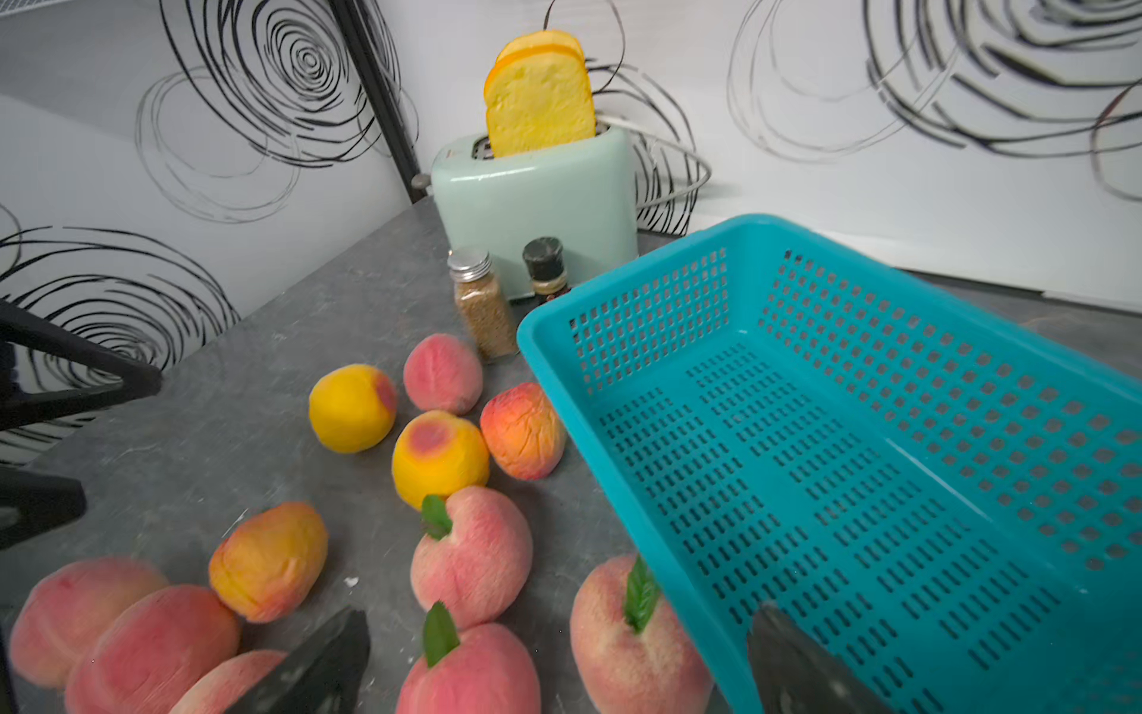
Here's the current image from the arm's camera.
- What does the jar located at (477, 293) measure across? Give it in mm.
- ~47 mm
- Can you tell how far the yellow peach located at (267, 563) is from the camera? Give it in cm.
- ~27.5 cm
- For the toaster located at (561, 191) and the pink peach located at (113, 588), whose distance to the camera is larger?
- The toaster
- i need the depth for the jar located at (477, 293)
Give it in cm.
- ~39.6 cm
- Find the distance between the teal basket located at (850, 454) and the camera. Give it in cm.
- ~31.2 cm
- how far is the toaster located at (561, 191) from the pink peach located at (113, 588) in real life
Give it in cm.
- ~46.7 cm
